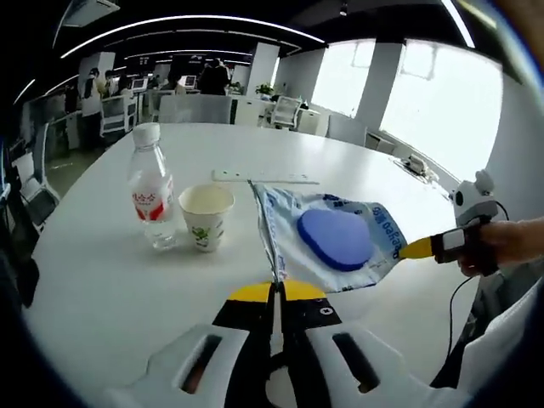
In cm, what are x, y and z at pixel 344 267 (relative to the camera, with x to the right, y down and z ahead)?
(6.8, 6.6, 16.3)

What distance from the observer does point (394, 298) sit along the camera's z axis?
0.745ft

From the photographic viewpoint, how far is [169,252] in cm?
22.4

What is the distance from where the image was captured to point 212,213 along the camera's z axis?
0.20m

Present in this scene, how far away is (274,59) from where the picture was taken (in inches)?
174.27

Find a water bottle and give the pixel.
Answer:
[150, 200]

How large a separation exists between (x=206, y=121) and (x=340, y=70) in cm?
364.1

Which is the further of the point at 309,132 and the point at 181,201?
the point at 309,132

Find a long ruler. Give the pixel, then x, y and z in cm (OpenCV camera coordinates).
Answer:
(265, 177), at (-3.0, -6.5, 46.8)

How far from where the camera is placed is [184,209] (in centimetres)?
19.1

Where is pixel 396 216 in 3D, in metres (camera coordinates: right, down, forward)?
(0.367, 0.044, 0.465)

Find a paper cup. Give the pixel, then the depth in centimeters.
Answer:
[206,217], 19.9 centimeters

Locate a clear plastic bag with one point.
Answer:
(293, 212)

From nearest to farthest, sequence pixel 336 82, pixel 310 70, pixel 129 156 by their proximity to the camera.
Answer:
pixel 129 156 < pixel 336 82 < pixel 310 70

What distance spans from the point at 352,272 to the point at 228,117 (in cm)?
103.8

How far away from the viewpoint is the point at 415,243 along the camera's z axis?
0.17 m

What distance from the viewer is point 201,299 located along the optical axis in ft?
0.60

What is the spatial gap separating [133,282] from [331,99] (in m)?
4.25

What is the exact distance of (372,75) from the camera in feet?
7.28

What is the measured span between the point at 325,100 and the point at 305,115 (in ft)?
3.34

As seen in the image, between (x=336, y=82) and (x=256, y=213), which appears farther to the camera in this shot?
(x=336, y=82)

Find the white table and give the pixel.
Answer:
(102, 280)
